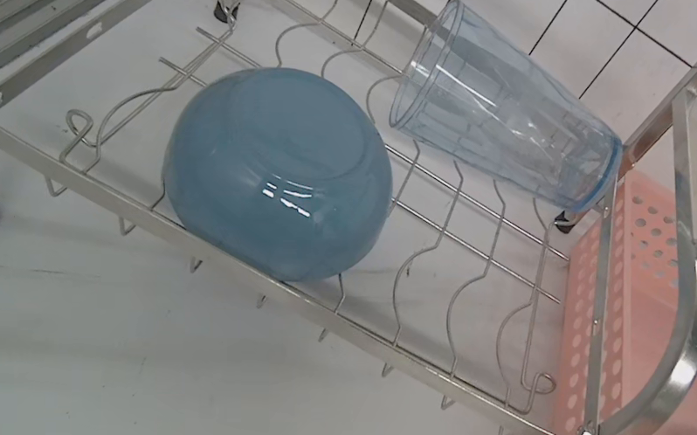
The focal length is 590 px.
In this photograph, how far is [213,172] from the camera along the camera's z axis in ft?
0.888

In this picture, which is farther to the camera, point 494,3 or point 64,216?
point 494,3

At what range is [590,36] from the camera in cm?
45.2

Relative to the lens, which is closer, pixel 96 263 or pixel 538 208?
pixel 96 263

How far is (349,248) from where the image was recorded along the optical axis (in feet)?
0.964

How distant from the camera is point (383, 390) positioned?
0.328 m

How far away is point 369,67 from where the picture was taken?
472 mm

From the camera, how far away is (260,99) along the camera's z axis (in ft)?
0.949

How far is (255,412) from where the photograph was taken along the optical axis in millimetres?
299

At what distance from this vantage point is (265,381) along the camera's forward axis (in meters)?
0.310

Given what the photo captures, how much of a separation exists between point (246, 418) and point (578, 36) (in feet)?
1.199

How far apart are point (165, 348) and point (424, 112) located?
0.615 ft

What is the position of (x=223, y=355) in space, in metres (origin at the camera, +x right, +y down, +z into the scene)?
(-0.061, 0.066, 0.310)

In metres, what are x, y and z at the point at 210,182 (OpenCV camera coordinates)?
(-0.058, -0.015, 0.271)

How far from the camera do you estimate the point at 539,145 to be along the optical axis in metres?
0.354

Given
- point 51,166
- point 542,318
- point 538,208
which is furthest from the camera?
point 538,208

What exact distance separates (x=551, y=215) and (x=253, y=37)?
10.40 inches

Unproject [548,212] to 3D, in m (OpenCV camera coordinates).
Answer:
(0.166, -0.004, 0.463)

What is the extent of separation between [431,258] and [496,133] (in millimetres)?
90

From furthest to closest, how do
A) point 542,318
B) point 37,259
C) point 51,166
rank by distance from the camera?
point 542,318, point 37,259, point 51,166

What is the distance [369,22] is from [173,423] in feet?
1.077

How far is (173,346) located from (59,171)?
0.096 meters
